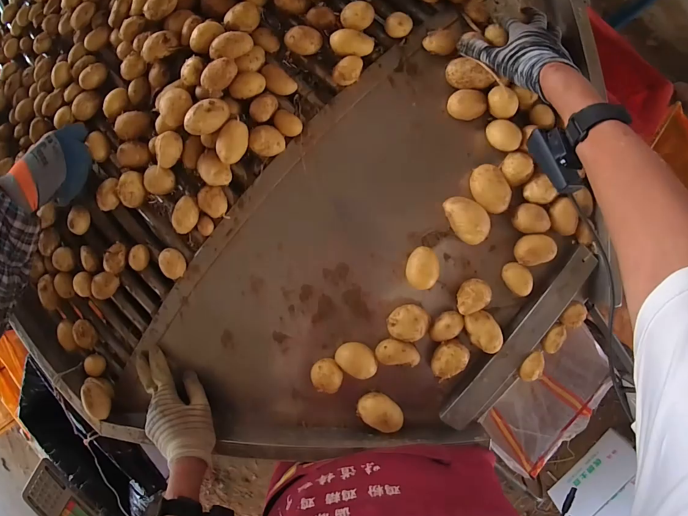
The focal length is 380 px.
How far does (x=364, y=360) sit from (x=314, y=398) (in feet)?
0.344

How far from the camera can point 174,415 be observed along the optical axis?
0.390 m

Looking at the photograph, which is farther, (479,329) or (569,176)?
(479,329)

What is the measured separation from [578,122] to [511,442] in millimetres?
624

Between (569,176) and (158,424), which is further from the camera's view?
(158,424)

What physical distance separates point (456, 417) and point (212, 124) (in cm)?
46.2

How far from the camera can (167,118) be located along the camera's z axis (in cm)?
37.5

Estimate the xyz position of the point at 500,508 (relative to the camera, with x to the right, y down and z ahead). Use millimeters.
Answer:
(152, 259, 297)

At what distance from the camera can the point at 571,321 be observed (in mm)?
419

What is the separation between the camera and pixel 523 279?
0.413 meters

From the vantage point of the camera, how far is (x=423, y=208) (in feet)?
1.469

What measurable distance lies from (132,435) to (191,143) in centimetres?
39.2

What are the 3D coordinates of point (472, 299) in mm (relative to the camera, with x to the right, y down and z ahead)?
(149, 47, 415)

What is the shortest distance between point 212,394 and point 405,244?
329 mm

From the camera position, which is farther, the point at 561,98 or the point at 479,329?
the point at 479,329

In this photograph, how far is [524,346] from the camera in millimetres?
426

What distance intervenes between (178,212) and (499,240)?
0.392 meters

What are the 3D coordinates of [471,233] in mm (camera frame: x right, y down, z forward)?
(142, -29, 404)

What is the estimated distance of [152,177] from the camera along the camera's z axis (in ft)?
1.354

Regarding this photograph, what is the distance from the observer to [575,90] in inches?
10.81

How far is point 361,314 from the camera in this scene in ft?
1.495
